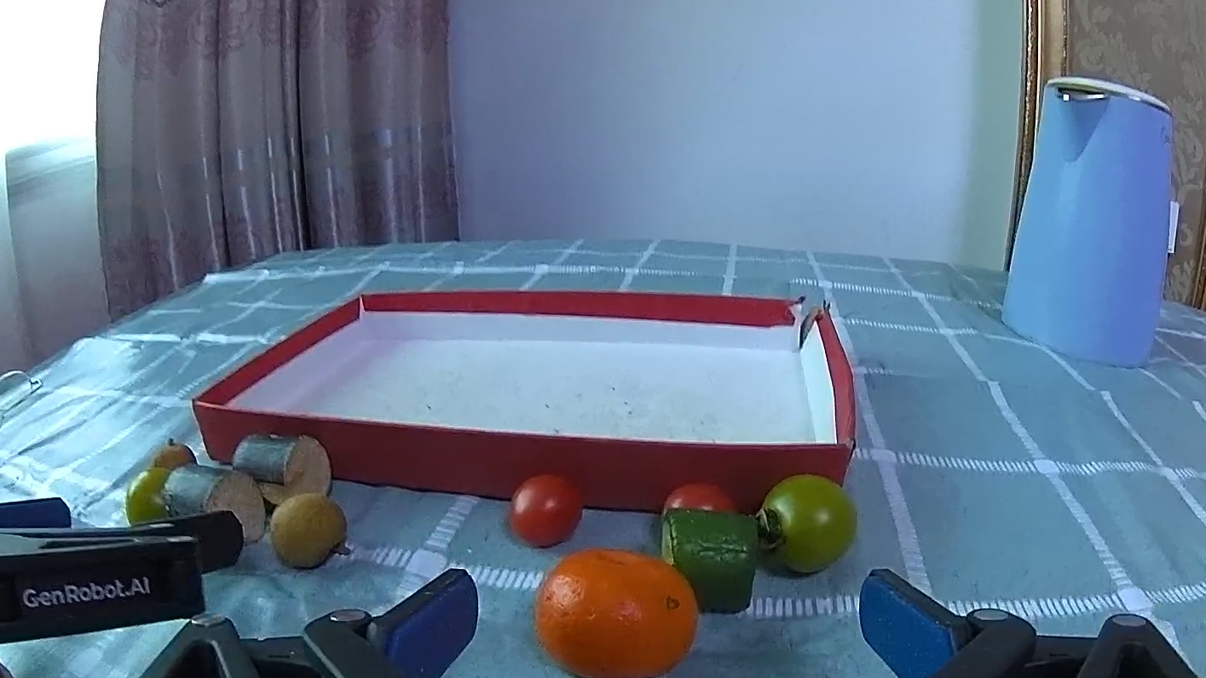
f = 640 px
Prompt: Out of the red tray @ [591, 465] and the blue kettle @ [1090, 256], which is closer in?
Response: red tray

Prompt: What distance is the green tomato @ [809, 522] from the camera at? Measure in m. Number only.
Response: 0.202

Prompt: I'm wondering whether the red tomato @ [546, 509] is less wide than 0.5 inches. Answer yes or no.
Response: No.

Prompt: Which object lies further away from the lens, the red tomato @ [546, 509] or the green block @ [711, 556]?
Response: red tomato

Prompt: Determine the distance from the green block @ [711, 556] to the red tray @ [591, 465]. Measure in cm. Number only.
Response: 6.7

